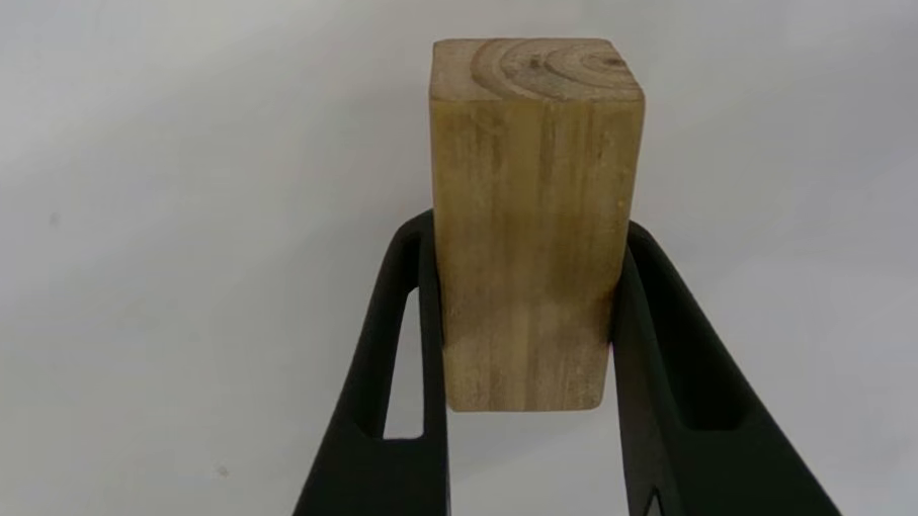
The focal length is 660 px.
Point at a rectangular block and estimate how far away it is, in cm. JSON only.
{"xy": [534, 97], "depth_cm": 8.8}
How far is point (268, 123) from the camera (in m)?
0.156
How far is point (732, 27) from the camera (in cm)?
15.3
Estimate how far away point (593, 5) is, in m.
0.149
